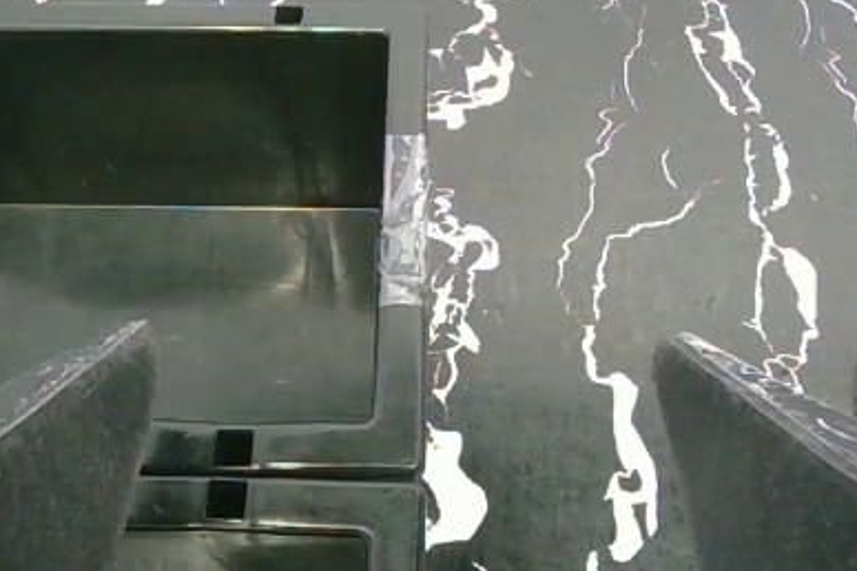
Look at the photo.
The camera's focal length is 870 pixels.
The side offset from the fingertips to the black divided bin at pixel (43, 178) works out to 12 cm to the left.
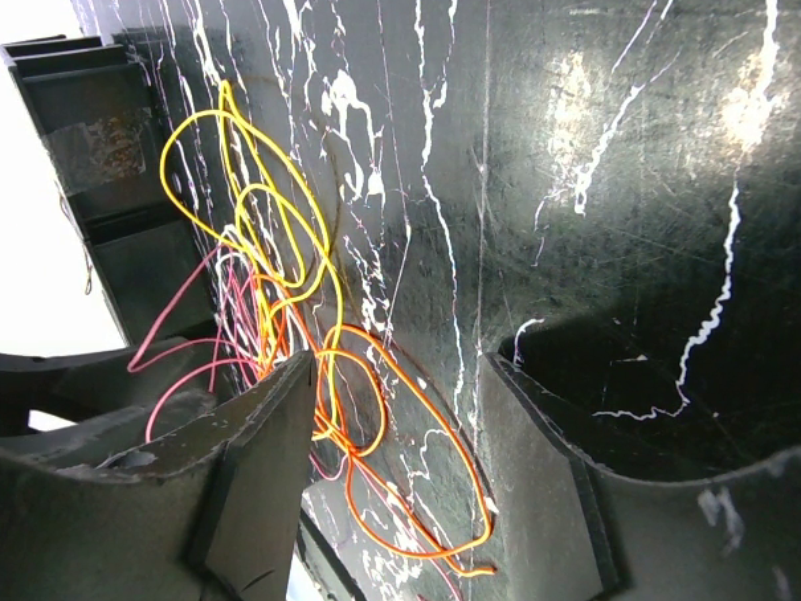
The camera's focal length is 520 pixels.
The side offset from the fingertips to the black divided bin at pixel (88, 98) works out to 21 cm to the left.
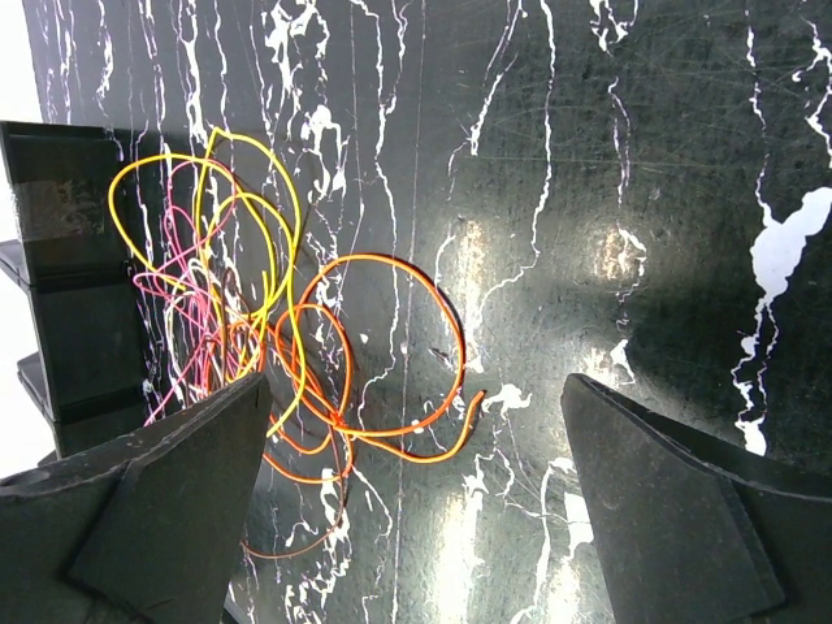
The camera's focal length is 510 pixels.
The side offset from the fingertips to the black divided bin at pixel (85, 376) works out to 29 cm to the left.
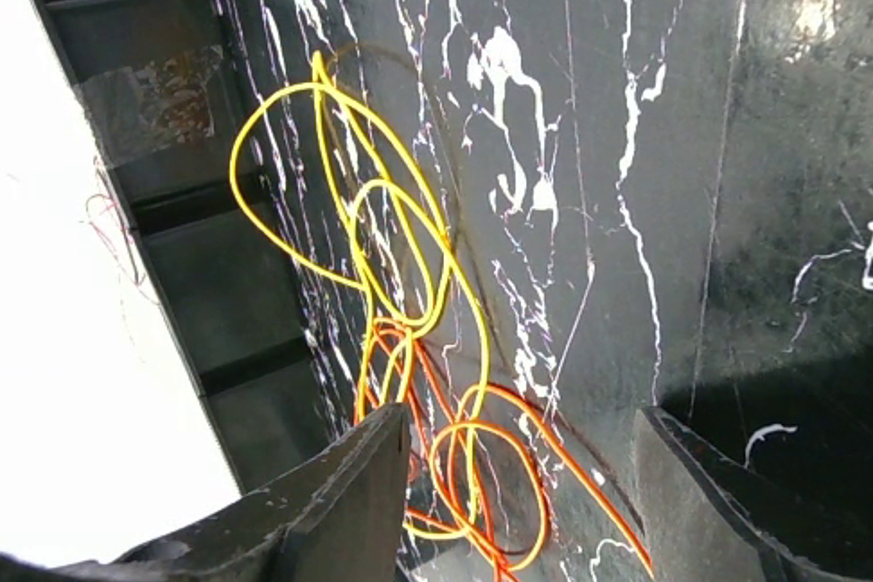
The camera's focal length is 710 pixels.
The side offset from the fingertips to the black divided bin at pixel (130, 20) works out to 19 cm to the left.
